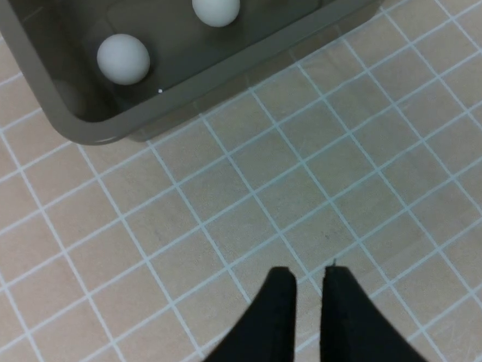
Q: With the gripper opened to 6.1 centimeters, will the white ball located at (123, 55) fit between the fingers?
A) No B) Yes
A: B
